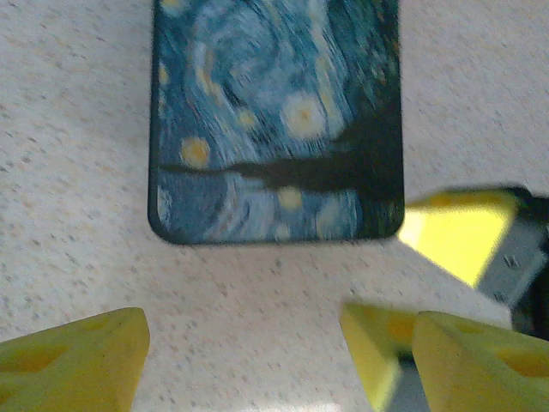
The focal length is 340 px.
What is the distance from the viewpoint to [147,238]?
20.4 centimetres

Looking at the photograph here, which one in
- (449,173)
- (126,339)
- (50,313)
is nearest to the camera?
(126,339)

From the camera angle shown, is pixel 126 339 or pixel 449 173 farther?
pixel 449 173

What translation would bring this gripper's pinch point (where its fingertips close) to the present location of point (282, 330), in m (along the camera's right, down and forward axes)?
(0.004, 0.051, 0.136)

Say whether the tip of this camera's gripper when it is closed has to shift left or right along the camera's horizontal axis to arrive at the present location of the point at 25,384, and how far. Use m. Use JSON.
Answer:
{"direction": "left", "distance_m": 0.044}

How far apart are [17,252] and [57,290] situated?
0.029 m

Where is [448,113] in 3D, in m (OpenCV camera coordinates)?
(0.153, -0.081, 0.291)

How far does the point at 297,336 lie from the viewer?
0.764 feet

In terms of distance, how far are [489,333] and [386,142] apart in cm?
11.8

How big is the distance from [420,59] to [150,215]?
0.263 meters

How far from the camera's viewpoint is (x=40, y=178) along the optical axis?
0.187 metres

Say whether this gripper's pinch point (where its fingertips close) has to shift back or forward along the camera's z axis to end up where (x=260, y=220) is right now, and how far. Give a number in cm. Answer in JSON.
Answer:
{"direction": "forward", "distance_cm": 5.7}

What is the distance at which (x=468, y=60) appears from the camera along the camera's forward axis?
0.303 meters

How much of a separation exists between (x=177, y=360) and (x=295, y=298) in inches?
3.38

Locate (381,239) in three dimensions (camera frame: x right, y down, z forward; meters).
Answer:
(0.055, 0.018, 0.171)

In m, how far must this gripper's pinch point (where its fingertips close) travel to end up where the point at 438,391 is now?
0.042

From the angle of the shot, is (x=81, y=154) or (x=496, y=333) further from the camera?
(x=81, y=154)

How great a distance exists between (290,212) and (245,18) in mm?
92

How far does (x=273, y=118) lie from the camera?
0.155 metres

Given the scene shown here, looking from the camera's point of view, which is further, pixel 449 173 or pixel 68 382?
pixel 449 173

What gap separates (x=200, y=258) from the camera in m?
0.214

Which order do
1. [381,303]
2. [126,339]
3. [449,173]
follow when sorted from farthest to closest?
[449,173]
[381,303]
[126,339]

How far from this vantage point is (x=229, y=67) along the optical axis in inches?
5.92

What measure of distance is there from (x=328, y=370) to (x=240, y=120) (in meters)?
0.188

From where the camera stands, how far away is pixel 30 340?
0.233 ft

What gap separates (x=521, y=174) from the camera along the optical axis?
0.319m

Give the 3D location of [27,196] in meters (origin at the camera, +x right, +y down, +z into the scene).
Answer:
(-0.138, -0.005, 0.184)
